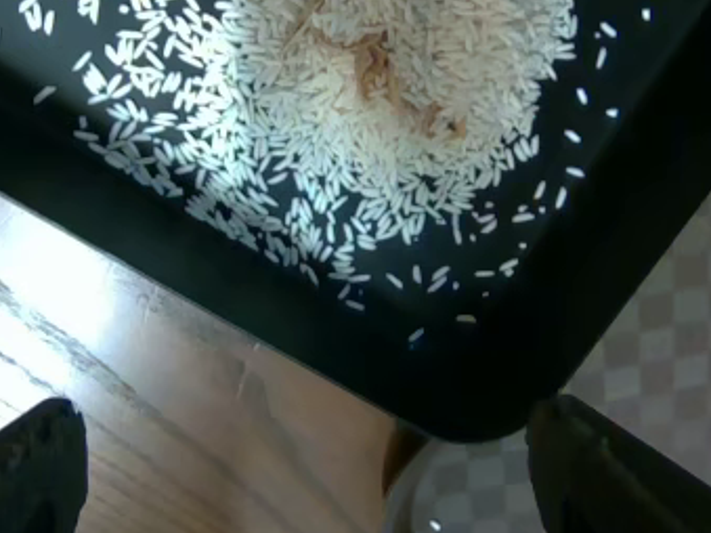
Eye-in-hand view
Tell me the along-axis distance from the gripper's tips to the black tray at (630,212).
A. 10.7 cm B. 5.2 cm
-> A
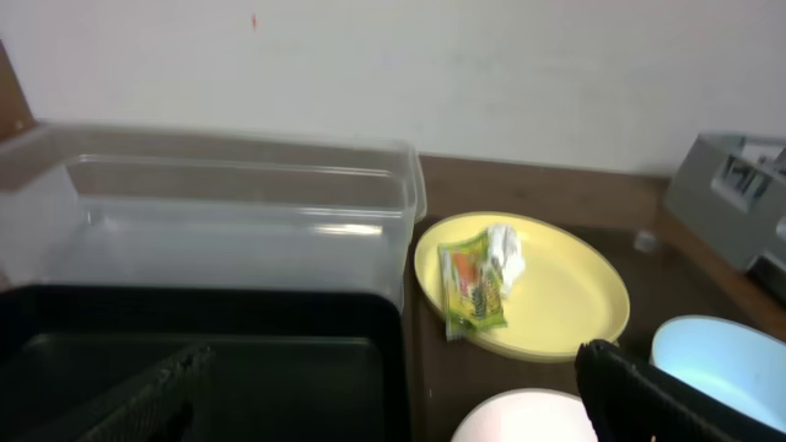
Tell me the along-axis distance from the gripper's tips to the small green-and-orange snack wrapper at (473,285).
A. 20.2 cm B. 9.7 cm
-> A
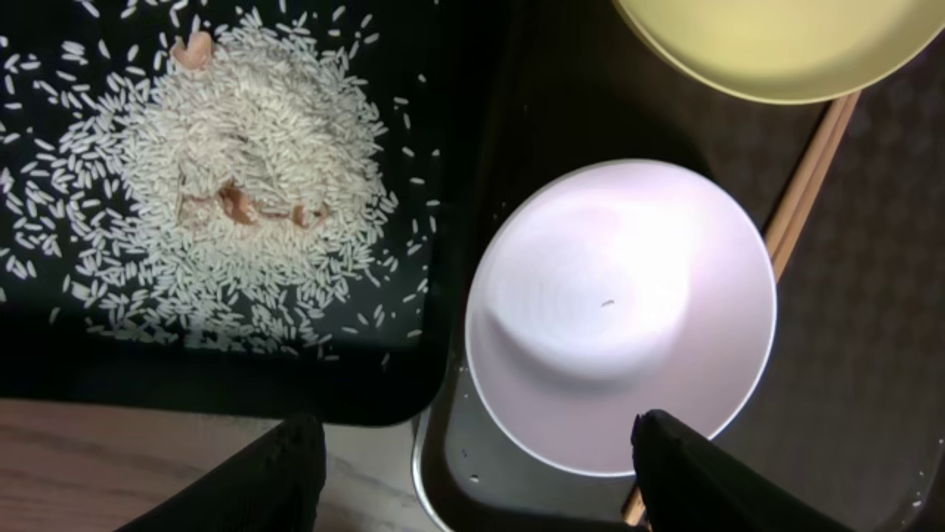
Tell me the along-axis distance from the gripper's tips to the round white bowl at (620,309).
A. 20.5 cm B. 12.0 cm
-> B
